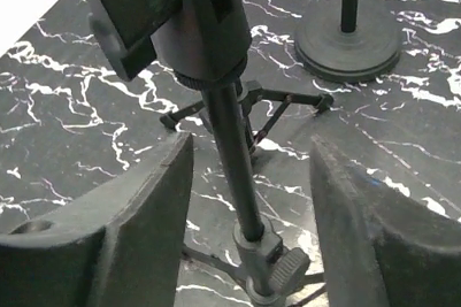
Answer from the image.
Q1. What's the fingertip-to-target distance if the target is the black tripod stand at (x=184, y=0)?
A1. I estimate 0.053 metres.

